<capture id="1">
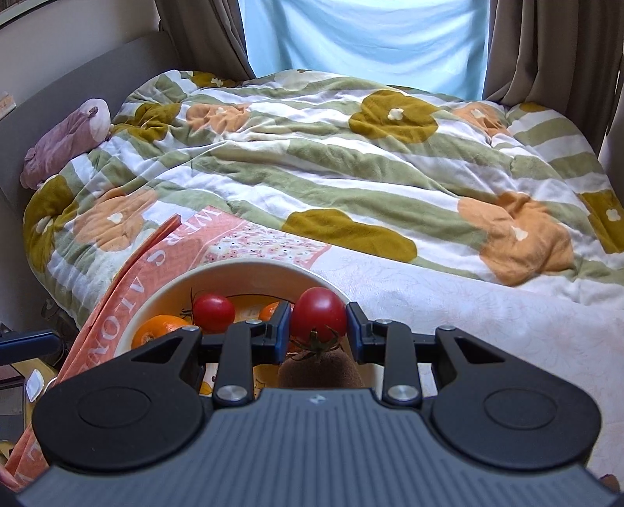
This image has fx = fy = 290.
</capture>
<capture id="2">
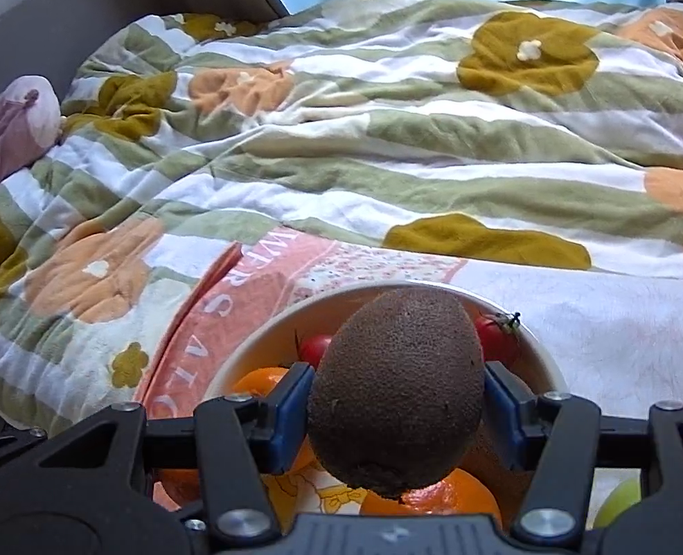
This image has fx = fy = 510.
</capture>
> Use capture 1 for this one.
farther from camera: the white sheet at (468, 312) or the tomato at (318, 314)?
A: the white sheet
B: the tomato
A
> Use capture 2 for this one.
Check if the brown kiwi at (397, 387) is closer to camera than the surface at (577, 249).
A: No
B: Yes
B
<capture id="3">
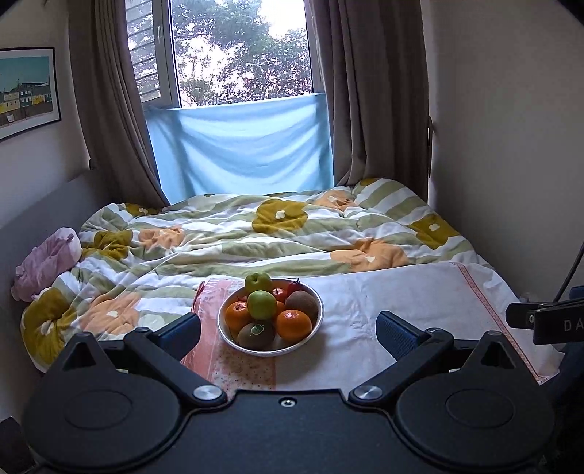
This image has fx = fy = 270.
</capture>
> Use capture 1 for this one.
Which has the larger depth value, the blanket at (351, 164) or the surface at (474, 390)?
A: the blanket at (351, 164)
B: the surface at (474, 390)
A
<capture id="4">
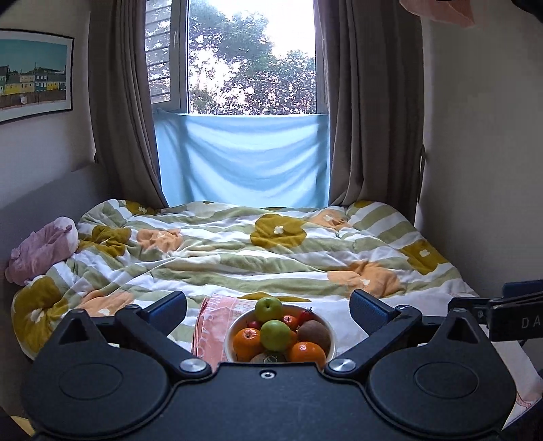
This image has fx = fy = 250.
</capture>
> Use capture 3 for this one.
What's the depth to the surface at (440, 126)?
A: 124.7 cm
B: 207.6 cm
A
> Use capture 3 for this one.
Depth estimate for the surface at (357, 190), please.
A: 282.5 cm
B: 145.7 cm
B
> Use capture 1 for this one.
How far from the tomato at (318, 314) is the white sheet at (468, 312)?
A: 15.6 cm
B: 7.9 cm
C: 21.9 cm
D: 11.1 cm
A
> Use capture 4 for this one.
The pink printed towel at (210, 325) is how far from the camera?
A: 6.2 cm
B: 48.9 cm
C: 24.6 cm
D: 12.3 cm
B
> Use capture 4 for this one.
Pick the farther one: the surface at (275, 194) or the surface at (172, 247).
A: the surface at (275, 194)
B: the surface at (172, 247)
A
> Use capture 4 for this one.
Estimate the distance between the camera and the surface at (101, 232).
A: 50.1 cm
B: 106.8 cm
B
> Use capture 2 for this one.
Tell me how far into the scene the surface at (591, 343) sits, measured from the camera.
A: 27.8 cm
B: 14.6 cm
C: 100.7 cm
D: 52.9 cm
A
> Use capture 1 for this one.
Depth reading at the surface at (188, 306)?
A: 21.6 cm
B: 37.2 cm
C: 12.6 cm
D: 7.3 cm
A
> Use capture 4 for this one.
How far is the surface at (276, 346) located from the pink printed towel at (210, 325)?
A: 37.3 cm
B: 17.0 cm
B
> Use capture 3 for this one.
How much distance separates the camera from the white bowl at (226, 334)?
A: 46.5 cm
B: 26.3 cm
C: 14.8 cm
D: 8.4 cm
A
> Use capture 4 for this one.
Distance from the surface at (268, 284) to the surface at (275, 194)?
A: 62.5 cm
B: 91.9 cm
B
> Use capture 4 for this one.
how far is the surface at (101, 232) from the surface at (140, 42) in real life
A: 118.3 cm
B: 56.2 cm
A
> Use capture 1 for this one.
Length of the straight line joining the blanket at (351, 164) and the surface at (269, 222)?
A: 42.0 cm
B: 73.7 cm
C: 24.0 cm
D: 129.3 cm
C
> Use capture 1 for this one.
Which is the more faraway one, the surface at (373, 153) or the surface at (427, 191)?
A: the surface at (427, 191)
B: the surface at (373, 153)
B
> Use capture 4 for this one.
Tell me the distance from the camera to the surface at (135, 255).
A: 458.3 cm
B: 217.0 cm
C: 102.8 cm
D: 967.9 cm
C
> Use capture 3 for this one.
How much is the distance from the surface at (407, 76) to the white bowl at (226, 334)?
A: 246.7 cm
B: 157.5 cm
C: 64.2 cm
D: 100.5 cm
B
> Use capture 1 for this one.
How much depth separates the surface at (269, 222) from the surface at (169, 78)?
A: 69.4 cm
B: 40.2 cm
B
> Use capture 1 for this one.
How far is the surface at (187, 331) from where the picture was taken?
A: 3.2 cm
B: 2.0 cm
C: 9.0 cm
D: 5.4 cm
C
